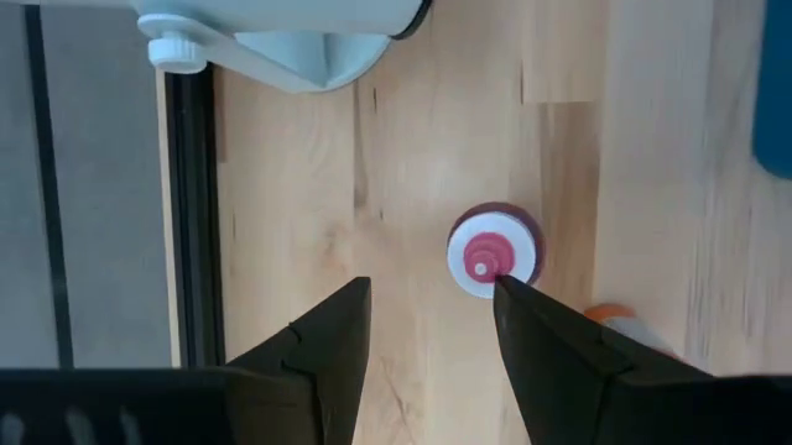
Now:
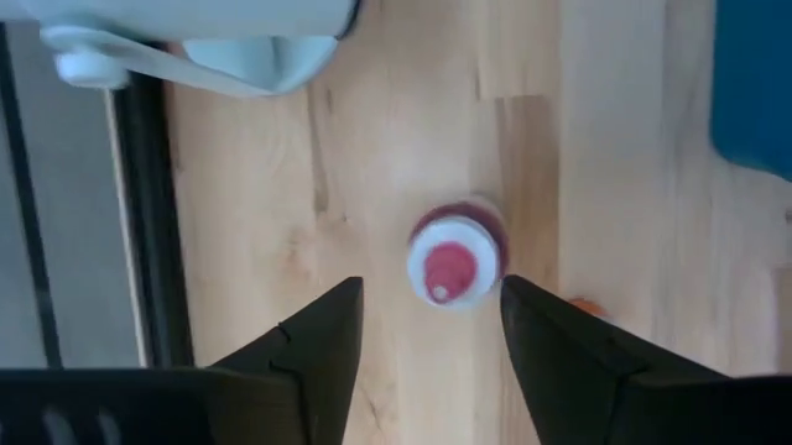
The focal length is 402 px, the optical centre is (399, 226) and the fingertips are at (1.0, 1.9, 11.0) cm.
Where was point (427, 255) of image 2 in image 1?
[468, 244]
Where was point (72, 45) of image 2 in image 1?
[163, 31]
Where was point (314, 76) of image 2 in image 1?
[363, 74]
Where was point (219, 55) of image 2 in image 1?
[277, 48]
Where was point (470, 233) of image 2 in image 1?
[511, 225]
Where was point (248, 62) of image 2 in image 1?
[301, 57]
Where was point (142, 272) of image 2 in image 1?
[182, 260]
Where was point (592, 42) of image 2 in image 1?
[638, 51]
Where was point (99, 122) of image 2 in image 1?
[148, 114]
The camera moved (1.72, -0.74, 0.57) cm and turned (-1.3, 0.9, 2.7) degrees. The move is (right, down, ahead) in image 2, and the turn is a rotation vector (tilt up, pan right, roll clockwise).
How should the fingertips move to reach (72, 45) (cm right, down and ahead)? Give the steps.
Match in image 1: (163, 31)
Lens distortion: small
Corrected for the turn = (163, 31) rotated by (1.3, -0.9, -2.7) degrees = (142, 29)
Parallax in x = 142 - 72 = 70 px
Pixels from centre = 142 - 399 = -257 px
Depth = (focal length * move right - pixels from centre * move ahead) / parallax = (402 * 1.72 - (-257) * 0.57) / 70 = (691.44 - (-146.49)) / 70 = 837.93 / 70 = 12.0 cm
Right of the camera ≈ -9.9 cm
Down from the camera ≈ -5.5 cm
From the fingertips = (right, down, depth) - fingertips = (-9.9, -5.5, 12.0) - (1.0, 1.9, 11.0) = (-10.9, -7.4, 1.0) cm
If I closed now, would that point be between the fingertips? no
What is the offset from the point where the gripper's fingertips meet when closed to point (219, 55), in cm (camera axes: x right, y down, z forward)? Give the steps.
Match in image 1: (277, 48)
Lens distortion: small
Corrected for the turn = (277, 48) rotated by (1.3, -0.9, -2.7) degrees = (260, 42)
Parallax in x = 260 - 219 = 41 px
Pixels from centre = 260 - 399 = -139 px
Depth = (focal length * move right - pixels from centre * move ahead) / parallax = (402 * 1.72 - (-139) * 0.57) / 41 = (691.44 - (-79.23)) / 41 = 770.67 / 41 = 18.8 cm
Right of the camera = (x - centre x) * depth / focal length = (219 - 399) * 18.8 / 402 = -8.4 cm
Down from the camera = (y - centre y) * depth / focal length = (55 - 226) * 18.8 / 402 = -8.0 cm
From the fingertips = (right, down, depth) - fingertips = (-8.4, -8.0, 18.8) - (1.0, 1.9, 11.0) = (-9.4, -9.9, 7.8) cm
If I closed now, would that point be between the fingertips? no
